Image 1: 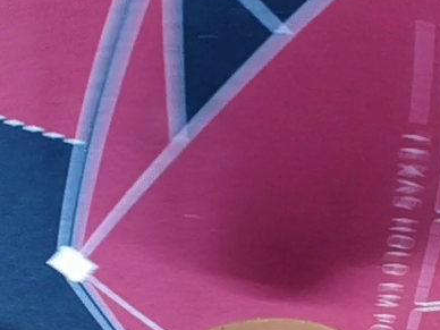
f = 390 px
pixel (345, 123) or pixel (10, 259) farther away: pixel (10, 259)
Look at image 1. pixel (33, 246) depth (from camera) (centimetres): 12.6
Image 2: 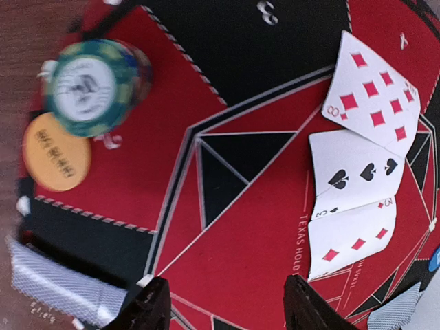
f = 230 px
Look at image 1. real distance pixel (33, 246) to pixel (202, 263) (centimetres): 6.2
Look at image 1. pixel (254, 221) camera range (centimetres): 11.3
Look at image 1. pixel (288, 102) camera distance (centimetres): 10.1
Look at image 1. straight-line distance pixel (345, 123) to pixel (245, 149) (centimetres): 2.8
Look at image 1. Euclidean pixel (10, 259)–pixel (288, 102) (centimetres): 11.4
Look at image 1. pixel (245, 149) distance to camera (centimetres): 10.6
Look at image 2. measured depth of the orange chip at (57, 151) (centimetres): 11.8
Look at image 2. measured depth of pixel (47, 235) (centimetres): 13.5
